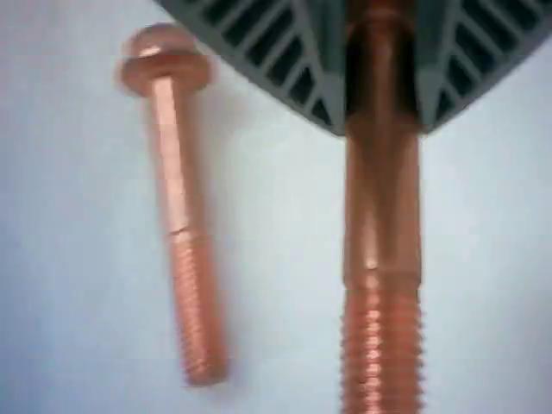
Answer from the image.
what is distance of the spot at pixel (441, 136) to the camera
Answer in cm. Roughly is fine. The spot at pixel (441, 136) sits about 16 cm away.
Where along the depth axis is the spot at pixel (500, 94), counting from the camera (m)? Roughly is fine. It's 0.16 m away.
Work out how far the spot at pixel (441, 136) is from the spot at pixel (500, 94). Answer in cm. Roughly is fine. Straight line: 3 cm.
